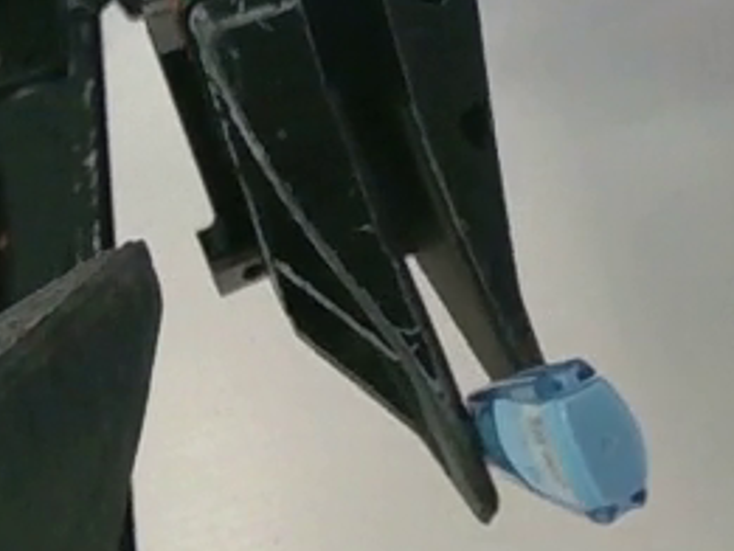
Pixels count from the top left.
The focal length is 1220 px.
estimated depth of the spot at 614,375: 44.2cm
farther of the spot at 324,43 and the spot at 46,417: the spot at 324,43
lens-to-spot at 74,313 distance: 12.6cm
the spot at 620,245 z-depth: 46.2cm
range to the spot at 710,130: 47.3cm
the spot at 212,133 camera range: 28.2cm
